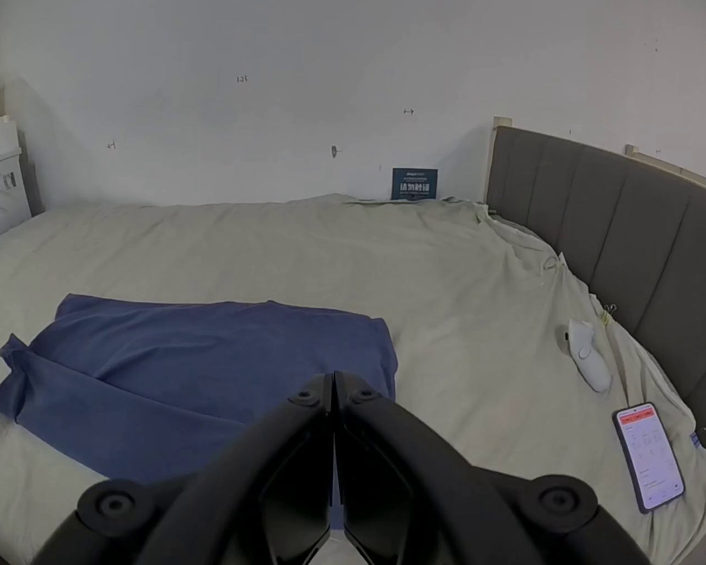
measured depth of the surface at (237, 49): 85.1 cm.
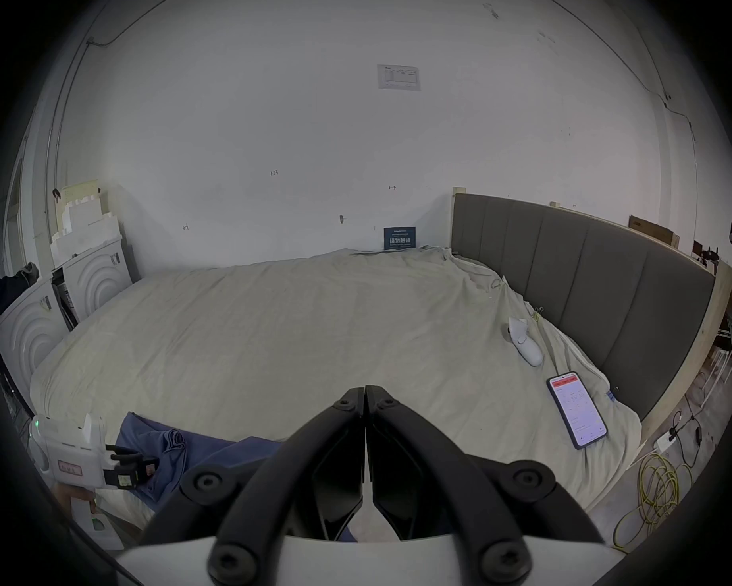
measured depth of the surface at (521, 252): 56.7 cm.
